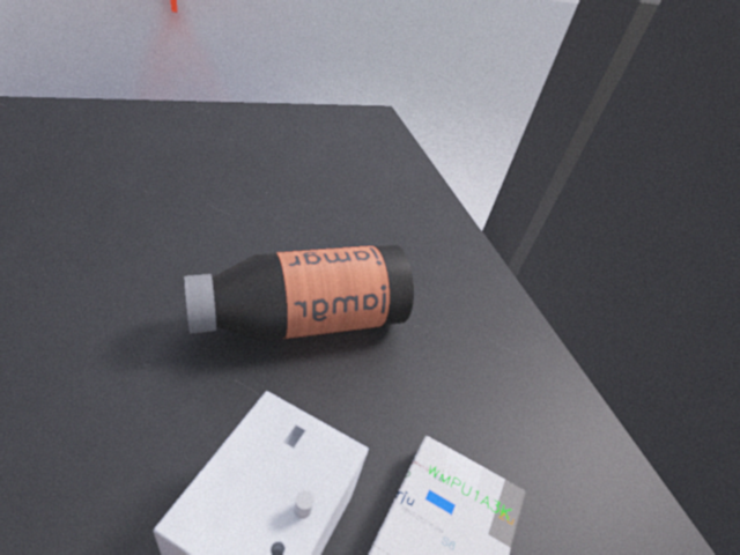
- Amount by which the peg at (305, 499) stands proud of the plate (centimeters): 1 cm
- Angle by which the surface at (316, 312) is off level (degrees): 70°
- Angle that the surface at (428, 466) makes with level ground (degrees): 0°
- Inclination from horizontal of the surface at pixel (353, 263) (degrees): 7°
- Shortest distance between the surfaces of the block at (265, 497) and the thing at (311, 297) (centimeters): 5 cm
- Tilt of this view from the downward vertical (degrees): 47°
